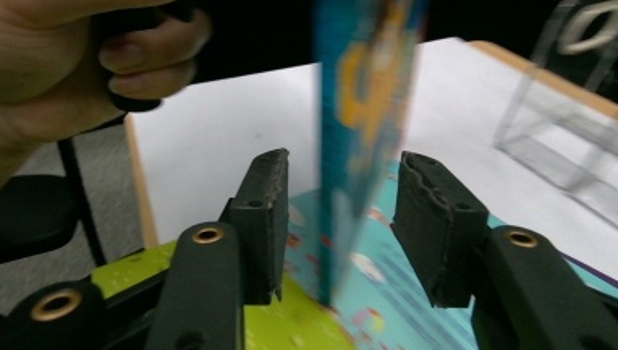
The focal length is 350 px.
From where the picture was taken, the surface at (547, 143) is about 362 millimeters away.
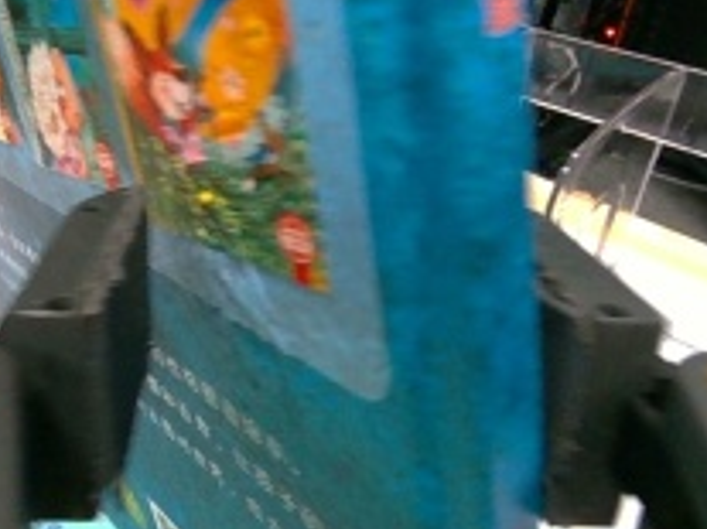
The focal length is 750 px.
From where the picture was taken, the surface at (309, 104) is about 74 millimeters away.
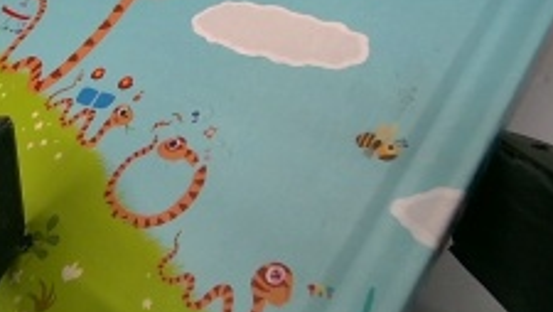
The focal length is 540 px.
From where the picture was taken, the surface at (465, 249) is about 95 millimeters away.
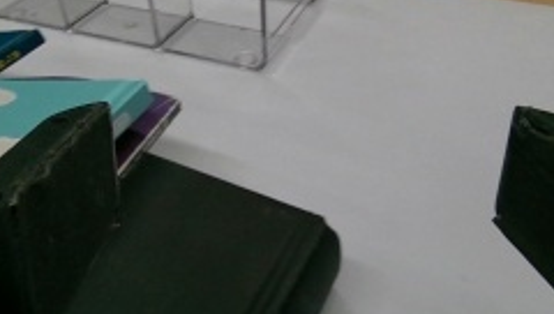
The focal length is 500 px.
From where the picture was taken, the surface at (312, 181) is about 248 millimeters away.
